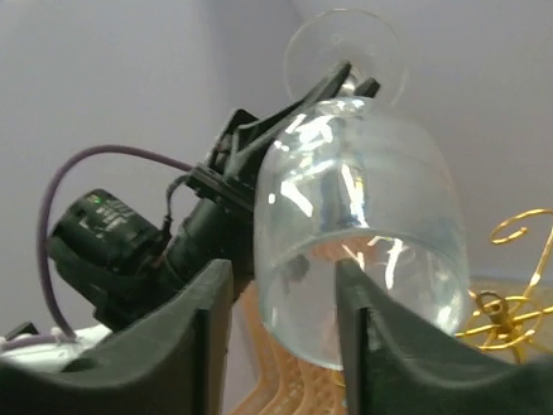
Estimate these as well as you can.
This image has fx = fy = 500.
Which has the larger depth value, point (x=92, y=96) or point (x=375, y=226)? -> point (x=92, y=96)
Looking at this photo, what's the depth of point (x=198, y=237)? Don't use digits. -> twelve inches
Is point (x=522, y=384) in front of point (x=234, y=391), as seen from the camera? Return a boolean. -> true
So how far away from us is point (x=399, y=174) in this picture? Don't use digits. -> six inches
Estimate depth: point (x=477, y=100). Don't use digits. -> thirty-two inches
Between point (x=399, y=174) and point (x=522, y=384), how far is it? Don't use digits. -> five inches
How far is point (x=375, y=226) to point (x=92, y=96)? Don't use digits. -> thirty-three inches
